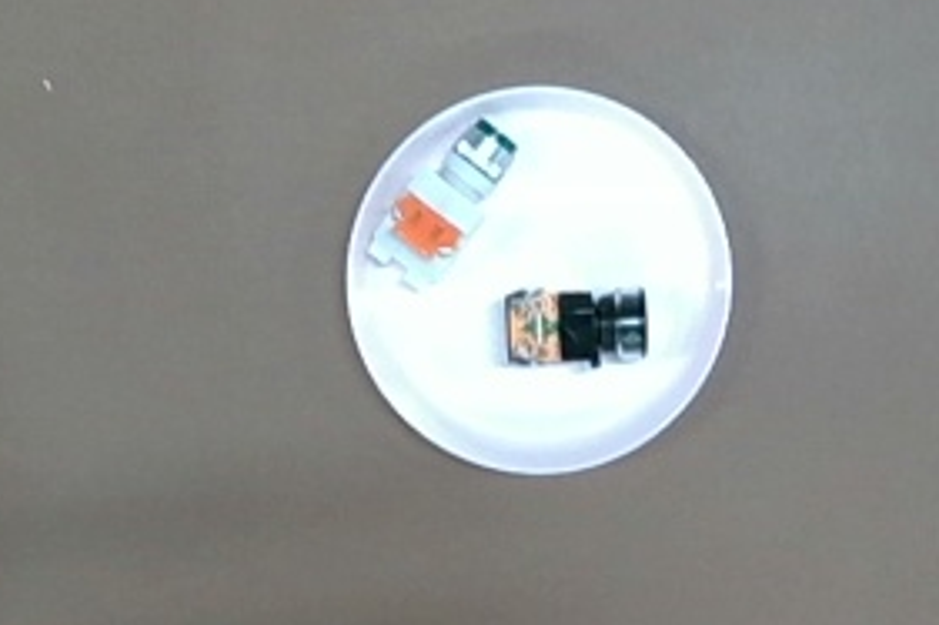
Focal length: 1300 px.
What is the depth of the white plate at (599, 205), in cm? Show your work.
True size ≈ 18.4 cm
Opposite edges: (539, 88), (539, 472)
Size in the image = 472 − 88 = 384 px
Depth = focal length × true size / size in the image = 1300 × 18.4 / 384 = 62.3 cm
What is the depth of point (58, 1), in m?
0.62
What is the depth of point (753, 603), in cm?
65.1
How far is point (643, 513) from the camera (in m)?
0.65
